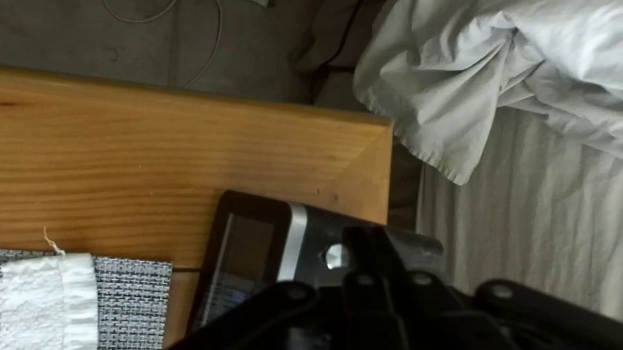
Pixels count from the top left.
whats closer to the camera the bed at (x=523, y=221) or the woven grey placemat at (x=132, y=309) the woven grey placemat
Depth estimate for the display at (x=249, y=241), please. 19.6 cm
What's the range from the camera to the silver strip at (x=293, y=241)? 17.7 cm
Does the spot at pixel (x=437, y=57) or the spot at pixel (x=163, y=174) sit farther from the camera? the spot at pixel (x=437, y=57)
